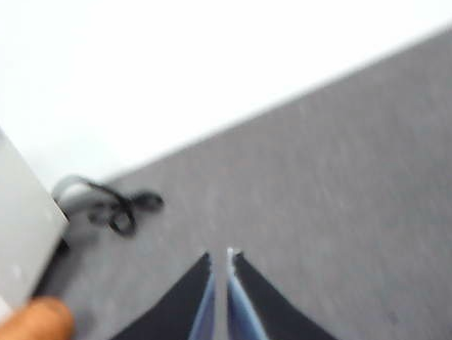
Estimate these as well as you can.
- the potato near (29, 327) axial distance ahead of gripper: 241 mm
- gripper centering move for the potato near (29, 327): left: 185 mm; down: 221 mm
